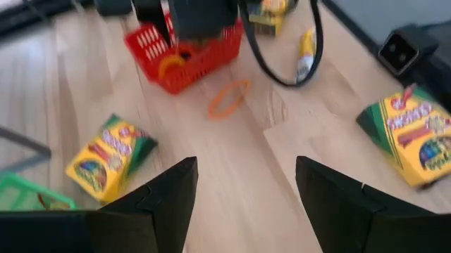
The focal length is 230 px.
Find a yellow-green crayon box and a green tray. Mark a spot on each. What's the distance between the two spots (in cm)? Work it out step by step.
Yellow-green crayon box: at (110, 158), depth ≈ 28.8 cm
Green tray: at (24, 196), depth ≈ 28.2 cm
Gap in the image plane ≈ 11.5 cm
Depth gap = 28.8 − 28.2 = 0.6 cm
Straight-line distance = √(gap in the image plane² + depth gap²) = √(11.5² + 0.6²) = 11.5 cm
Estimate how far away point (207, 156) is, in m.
0.299
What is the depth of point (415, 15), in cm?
35.0
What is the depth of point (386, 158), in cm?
26.3
